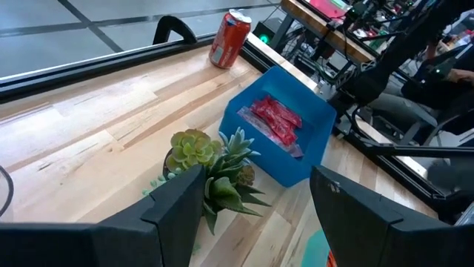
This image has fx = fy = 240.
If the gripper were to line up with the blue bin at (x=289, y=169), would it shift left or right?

Going by the photo, right.

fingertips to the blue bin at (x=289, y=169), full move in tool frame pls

Move 2.8 inches to the right, 5.2 inches down and 10.1 inches forward.

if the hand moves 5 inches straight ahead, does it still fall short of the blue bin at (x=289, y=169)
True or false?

True

